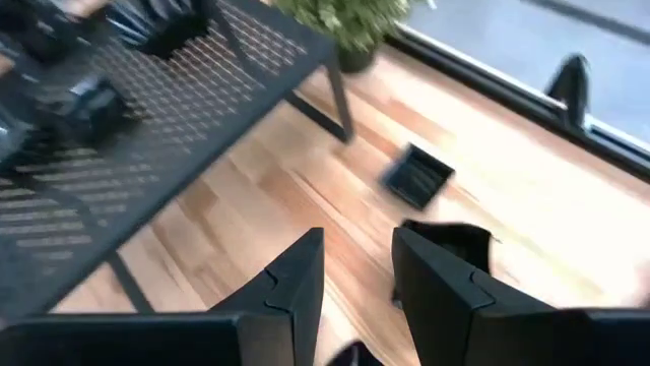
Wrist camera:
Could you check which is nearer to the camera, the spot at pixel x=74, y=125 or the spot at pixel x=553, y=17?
Between the spot at pixel x=74, y=125 and the spot at pixel x=553, y=17, the one closer to the camera is the spot at pixel x=74, y=125.
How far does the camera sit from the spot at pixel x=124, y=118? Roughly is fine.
The spot at pixel x=124, y=118 has a depth from the camera of 287 mm.
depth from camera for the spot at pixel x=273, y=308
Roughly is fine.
In camera coordinates, the spot at pixel x=273, y=308 has a depth of 58 mm.
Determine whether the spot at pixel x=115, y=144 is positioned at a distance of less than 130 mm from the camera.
No.
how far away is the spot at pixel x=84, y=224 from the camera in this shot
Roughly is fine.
The spot at pixel x=84, y=224 is at a depth of 245 mm.
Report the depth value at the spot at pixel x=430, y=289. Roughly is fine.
Measured from the camera, the spot at pixel x=430, y=289 is 76 mm away.
